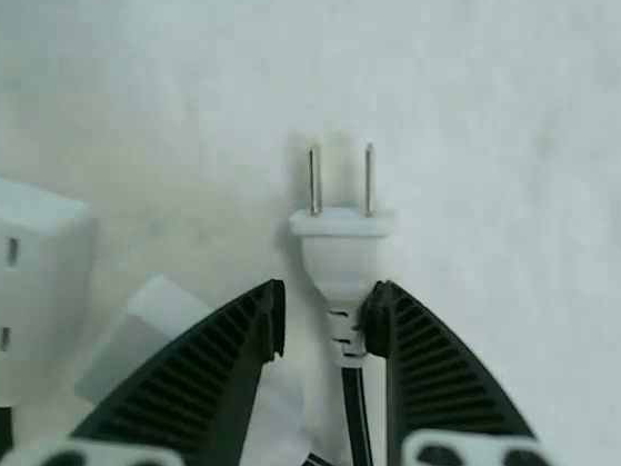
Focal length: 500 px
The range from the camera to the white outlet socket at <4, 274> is 12.3 cm.
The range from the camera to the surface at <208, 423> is 8.5 cm.
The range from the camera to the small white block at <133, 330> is 13.1 cm.
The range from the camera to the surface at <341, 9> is 11.4 cm.
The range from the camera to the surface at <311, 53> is 11.7 cm.
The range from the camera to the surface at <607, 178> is 12.0 cm.
